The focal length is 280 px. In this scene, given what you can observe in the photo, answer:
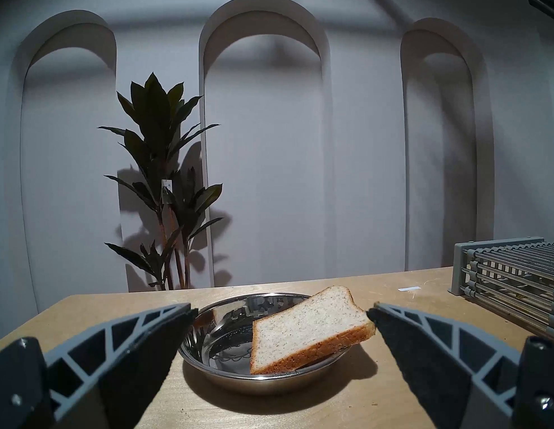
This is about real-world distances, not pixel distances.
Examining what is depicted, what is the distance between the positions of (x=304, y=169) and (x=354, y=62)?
2.447 ft

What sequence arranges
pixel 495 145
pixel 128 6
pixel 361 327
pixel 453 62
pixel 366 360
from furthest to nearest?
pixel 453 62, pixel 495 145, pixel 128 6, pixel 366 360, pixel 361 327

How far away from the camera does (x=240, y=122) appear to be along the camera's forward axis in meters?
1.801

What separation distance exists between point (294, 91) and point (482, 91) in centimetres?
149.1

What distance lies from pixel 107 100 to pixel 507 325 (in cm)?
215.1

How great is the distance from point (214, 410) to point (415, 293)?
381 millimetres

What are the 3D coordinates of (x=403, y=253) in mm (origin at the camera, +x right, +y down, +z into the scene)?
(853, 255, 1770)

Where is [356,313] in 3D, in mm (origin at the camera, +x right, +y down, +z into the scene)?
(83, 103, 274)

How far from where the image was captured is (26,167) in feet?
5.327

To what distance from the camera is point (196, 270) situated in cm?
163.9

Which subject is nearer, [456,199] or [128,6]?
[128,6]

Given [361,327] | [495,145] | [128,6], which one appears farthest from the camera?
[495,145]

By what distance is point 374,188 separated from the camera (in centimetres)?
172.4

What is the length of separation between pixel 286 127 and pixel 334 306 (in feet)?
5.498

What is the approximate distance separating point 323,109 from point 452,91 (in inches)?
43.59

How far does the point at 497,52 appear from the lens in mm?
1821

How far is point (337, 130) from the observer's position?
1.676m

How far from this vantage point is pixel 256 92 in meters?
1.801

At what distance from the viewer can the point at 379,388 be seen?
0.227 metres

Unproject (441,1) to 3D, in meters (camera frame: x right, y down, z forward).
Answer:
(1.229, -1.630, 1.745)

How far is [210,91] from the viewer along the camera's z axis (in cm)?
176.5

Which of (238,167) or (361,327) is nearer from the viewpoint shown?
(361,327)
